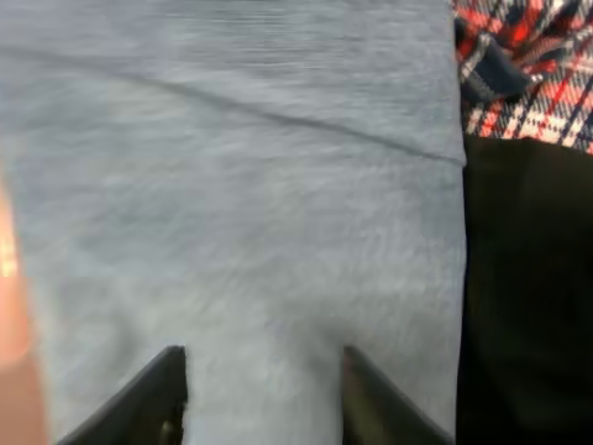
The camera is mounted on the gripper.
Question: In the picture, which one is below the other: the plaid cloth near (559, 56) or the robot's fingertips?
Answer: the robot's fingertips

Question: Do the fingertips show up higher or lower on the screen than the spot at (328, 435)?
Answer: higher

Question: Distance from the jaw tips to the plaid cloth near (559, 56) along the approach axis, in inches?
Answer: ~3.5 inches

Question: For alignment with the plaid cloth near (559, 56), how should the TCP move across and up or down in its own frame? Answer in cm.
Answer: 11.0 centimetres right / 6.3 centimetres up

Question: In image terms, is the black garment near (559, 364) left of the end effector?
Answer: no

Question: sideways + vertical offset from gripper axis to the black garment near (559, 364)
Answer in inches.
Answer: 4.2 inches right / 1.4 inches down

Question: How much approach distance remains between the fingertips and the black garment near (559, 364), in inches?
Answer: ~1.4 inches

